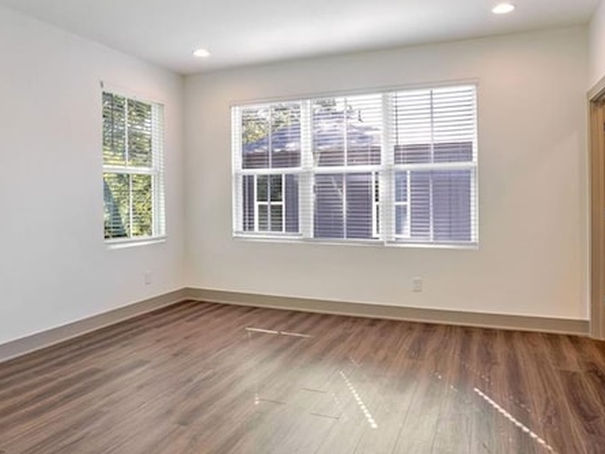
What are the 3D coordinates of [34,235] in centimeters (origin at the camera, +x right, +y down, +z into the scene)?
(-223, 7, 370)

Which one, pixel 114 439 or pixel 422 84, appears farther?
pixel 422 84

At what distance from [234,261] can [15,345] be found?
7.51 feet

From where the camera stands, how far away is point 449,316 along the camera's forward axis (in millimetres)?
4313

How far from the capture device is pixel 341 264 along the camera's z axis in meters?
4.72

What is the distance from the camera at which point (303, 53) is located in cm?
452

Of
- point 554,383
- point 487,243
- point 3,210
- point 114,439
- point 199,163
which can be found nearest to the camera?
point 114,439

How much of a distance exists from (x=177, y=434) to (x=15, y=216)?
233 cm

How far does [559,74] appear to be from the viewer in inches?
150

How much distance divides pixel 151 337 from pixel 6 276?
1.25 m

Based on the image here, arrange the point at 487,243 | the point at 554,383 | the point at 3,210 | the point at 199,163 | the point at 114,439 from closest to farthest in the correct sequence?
the point at 114,439, the point at 554,383, the point at 3,210, the point at 487,243, the point at 199,163

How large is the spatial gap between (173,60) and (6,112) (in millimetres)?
1841

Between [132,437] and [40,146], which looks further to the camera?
[40,146]

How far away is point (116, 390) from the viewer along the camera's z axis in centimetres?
294

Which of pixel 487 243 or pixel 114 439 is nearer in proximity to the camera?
pixel 114 439

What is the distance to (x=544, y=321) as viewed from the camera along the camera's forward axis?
4.01 m

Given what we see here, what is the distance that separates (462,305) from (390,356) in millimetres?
1191

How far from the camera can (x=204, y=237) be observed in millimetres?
5385

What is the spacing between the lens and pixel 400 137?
4423 mm

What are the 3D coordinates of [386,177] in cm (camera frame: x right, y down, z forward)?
(87, -52, 449)

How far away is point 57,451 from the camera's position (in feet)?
7.35

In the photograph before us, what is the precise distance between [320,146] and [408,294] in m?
1.82

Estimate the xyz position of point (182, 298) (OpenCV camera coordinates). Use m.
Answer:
(-1.46, 0.87, 5.47)
